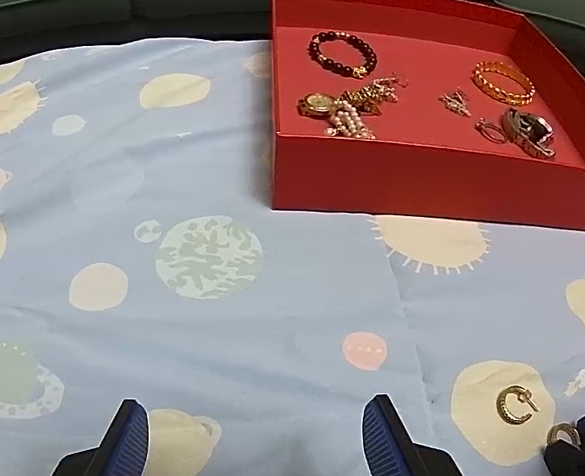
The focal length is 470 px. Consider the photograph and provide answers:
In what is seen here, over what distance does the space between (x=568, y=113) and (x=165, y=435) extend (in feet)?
1.189

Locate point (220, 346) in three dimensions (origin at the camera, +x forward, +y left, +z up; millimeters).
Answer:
(195, 30, -45)

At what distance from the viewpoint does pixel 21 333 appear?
18.9cm

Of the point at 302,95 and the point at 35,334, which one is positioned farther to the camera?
the point at 302,95

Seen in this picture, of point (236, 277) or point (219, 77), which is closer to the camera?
point (236, 277)

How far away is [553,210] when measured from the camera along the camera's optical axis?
0.247m

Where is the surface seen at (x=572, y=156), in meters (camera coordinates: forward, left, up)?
(0.313, -0.212, 0.067)

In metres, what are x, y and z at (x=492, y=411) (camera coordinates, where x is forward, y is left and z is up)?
(0.182, -0.088, -0.072)

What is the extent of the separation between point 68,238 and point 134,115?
0.109 meters

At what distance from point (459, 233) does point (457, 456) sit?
122mm

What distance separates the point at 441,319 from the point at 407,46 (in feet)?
0.927

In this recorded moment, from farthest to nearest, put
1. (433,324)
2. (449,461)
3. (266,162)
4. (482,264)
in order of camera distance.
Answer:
(266,162) > (482,264) > (433,324) > (449,461)

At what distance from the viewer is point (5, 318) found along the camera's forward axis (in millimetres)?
193

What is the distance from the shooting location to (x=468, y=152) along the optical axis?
0.712 feet

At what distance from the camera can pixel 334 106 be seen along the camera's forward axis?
0.291m

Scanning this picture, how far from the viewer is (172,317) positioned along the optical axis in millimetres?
203

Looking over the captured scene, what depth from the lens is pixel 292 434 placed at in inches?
6.77

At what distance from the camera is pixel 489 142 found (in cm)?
31.0

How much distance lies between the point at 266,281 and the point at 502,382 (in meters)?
0.118

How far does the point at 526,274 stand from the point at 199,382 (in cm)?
17.7

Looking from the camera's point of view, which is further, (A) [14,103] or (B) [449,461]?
(A) [14,103]

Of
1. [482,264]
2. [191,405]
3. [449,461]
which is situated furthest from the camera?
[482,264]

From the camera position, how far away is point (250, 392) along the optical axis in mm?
182
